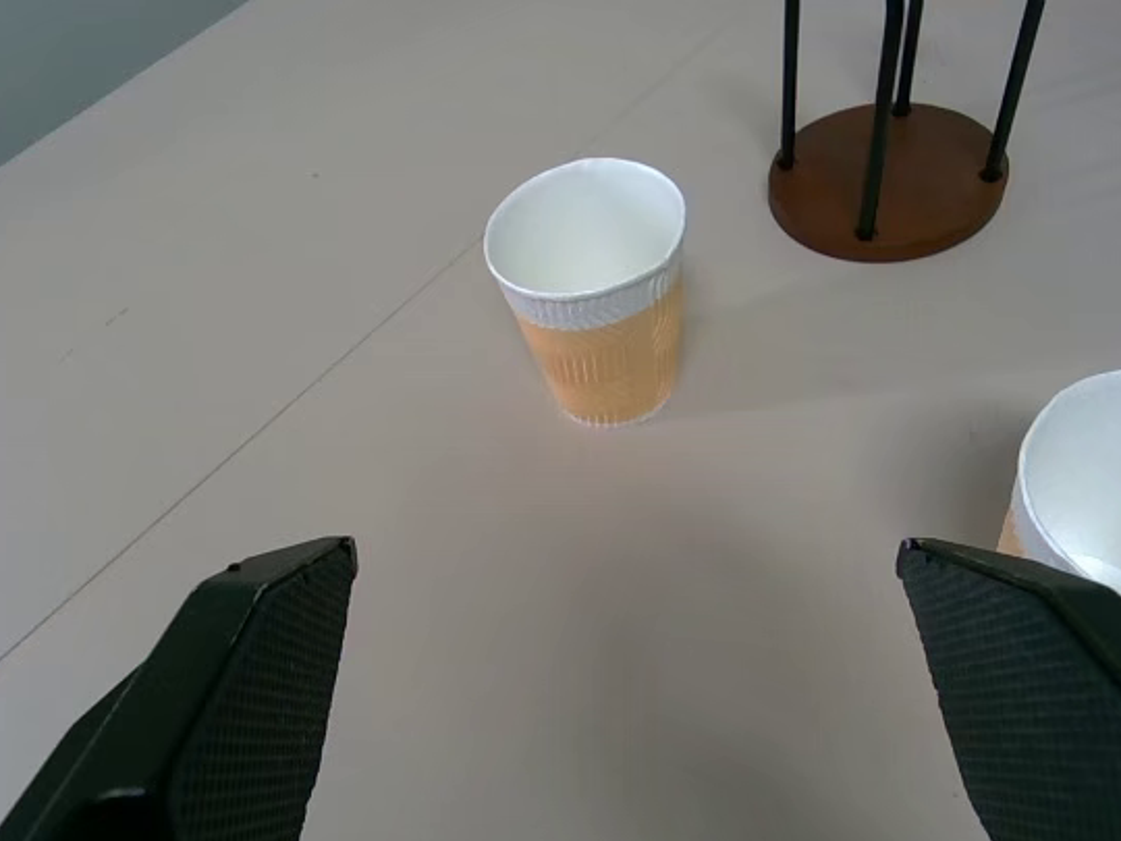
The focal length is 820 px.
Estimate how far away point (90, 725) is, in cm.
6.3
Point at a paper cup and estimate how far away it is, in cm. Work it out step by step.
Position in the image: (582, 248)
Endpoints: (584, 160), (584, 422)
Apparent size = 422 − 160 = 262 px
Actual size ≈ 10.2 cm
Depth = focal length × actual size ÷ apparent size = 820 × 10.2 ÷ 262 = 31.9 cm
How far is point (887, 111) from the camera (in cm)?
32.0
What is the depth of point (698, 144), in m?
0.439
